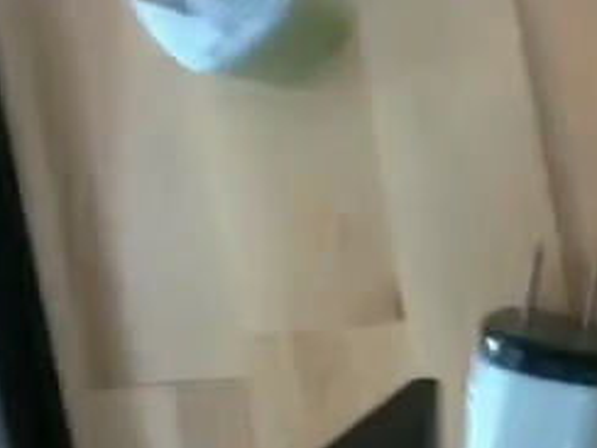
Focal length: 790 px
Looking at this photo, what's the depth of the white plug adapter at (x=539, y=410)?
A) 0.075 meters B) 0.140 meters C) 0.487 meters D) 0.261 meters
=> B)
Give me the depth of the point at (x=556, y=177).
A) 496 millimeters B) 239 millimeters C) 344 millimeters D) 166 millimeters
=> D)
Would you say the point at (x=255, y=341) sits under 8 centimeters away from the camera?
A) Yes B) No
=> B)
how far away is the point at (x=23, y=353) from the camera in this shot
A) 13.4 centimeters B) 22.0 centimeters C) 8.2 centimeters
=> B)
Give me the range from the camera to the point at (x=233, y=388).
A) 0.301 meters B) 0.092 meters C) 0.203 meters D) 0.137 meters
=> C)
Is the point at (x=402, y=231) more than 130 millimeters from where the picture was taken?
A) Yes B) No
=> A)
